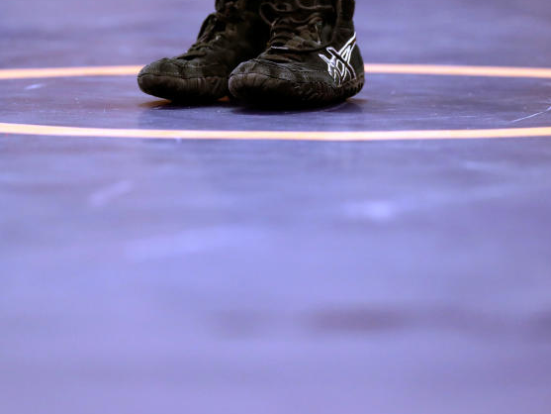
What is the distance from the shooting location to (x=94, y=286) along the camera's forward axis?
3.56 meters

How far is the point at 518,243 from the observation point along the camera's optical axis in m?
3.99

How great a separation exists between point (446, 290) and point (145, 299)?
366mm

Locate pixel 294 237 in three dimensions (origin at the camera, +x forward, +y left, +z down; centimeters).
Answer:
(407, -3, 4)

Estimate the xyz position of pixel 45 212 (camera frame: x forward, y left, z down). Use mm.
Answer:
(4364, 341, 8)

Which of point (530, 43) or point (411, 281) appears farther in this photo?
point (530, 43)

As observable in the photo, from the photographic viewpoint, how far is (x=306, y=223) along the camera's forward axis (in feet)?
13.9

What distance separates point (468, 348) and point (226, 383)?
315mm

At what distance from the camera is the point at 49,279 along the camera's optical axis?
3616 millimetres

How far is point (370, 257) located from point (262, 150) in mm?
1731

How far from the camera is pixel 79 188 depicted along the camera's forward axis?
4.75m

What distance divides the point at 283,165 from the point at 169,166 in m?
0.20

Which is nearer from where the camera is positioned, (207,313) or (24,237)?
(207,313)

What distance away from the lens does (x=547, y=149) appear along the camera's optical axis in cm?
562

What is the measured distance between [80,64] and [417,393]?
638 cm

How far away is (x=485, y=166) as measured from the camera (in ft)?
17.0

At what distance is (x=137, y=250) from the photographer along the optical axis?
12.8 feet

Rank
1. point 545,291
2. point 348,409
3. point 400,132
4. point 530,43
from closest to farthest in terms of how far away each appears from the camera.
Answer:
point 348,409, point 545,291, point 400,132, point 530,43

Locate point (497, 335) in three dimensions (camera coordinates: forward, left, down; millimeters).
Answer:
(3219, -242, 140)

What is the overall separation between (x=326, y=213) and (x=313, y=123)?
2.03 meters

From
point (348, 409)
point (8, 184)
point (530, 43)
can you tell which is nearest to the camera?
point (348, 409)

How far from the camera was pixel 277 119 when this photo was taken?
652cm

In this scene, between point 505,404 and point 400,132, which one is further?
point 400,132
